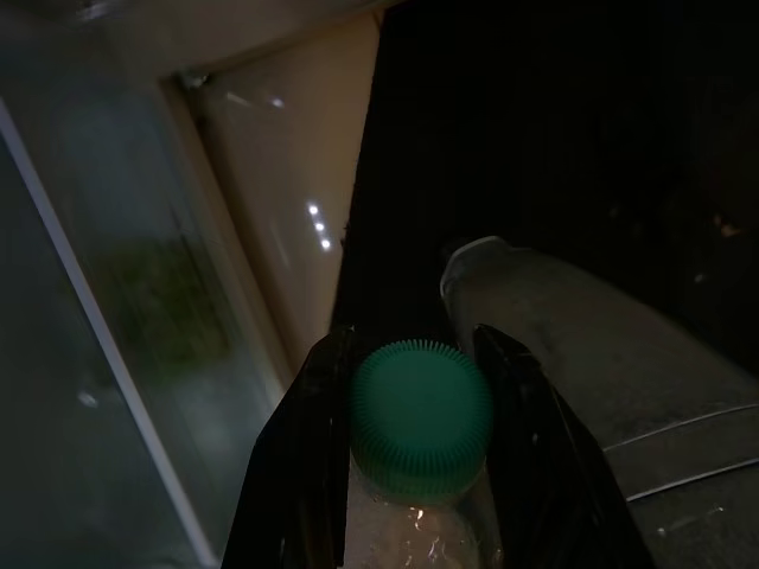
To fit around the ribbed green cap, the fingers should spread 26 mm.
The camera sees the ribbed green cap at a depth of 89 mm.
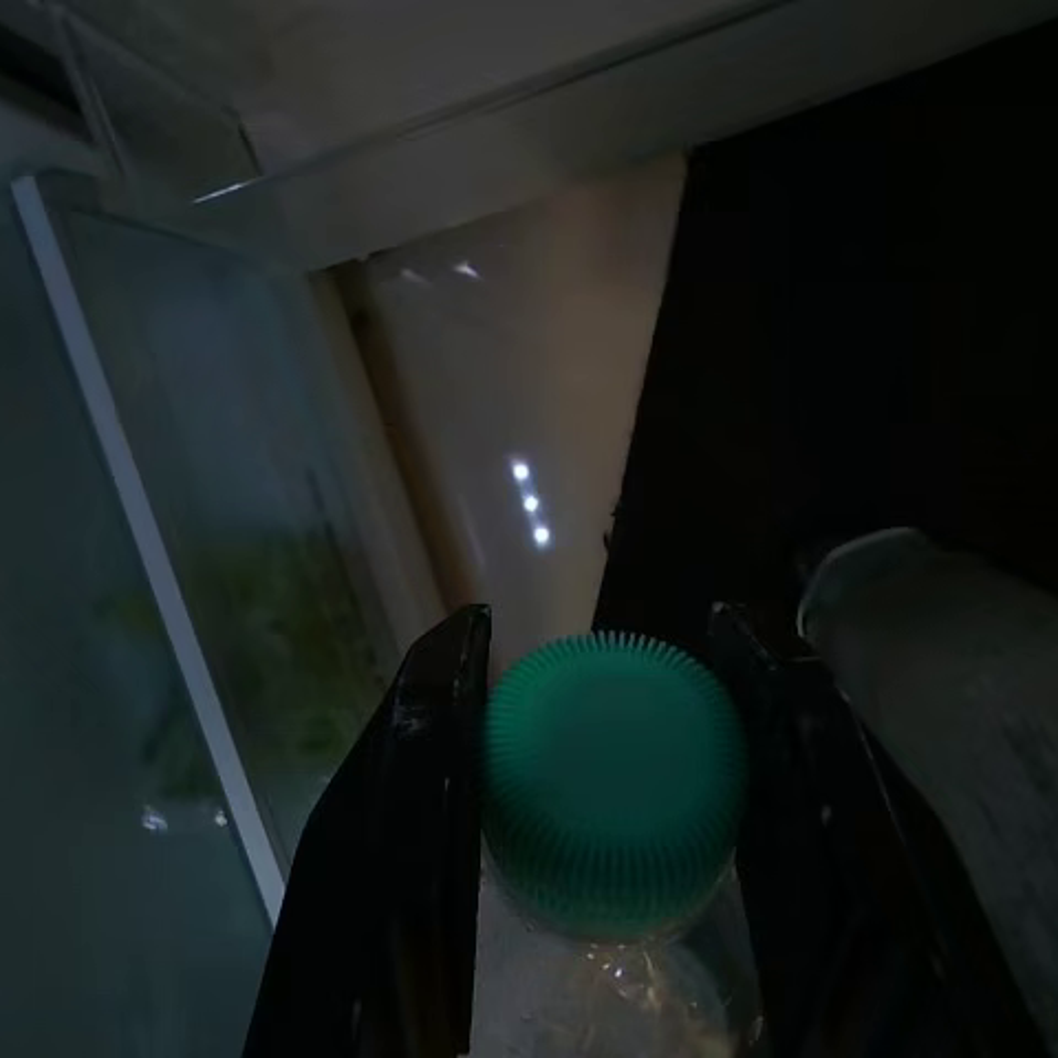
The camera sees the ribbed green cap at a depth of 90 mm.
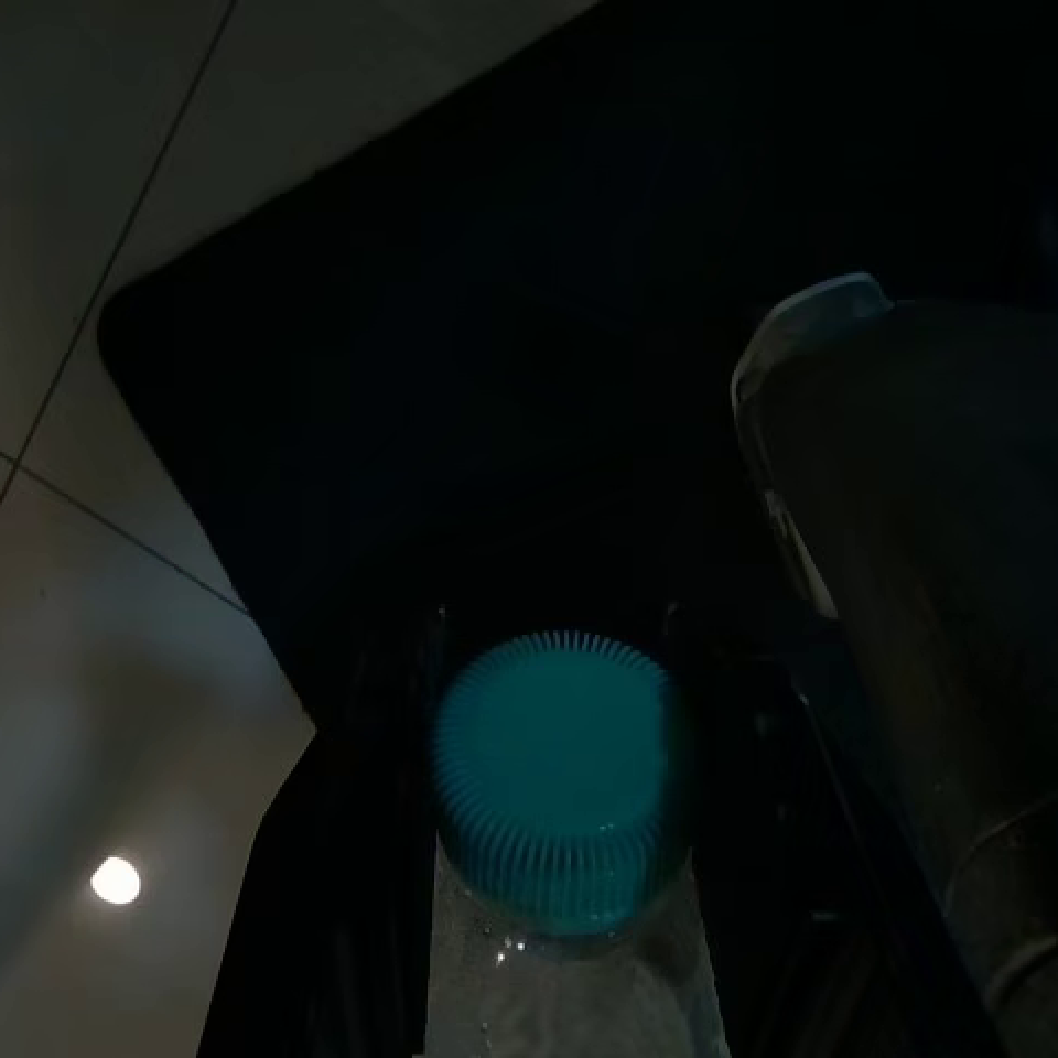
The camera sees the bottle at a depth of 83 mm.
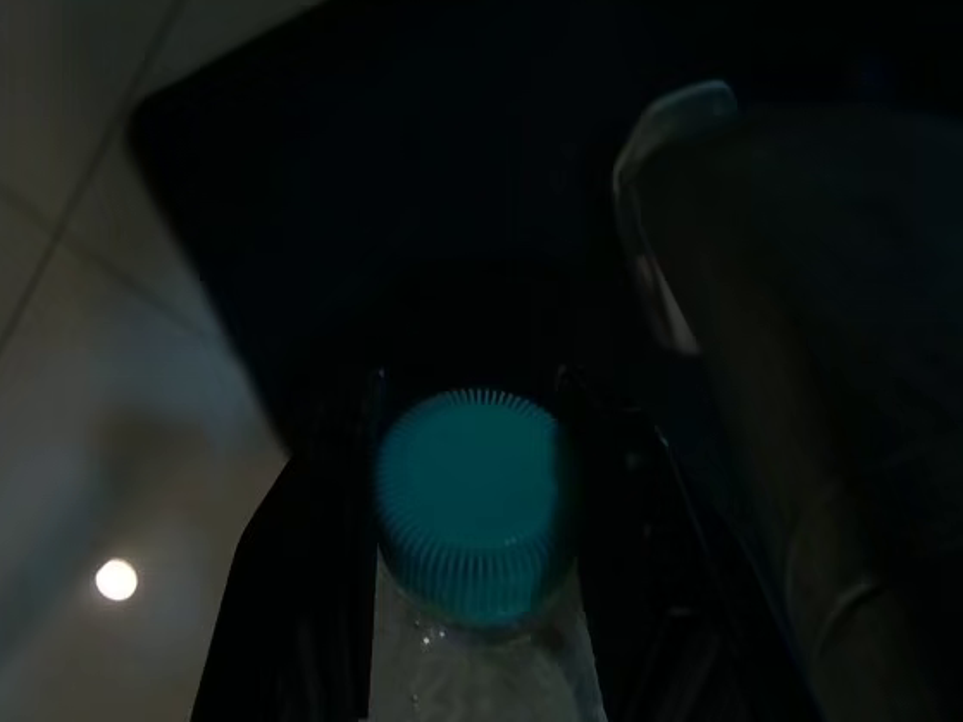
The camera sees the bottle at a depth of 85 mm.
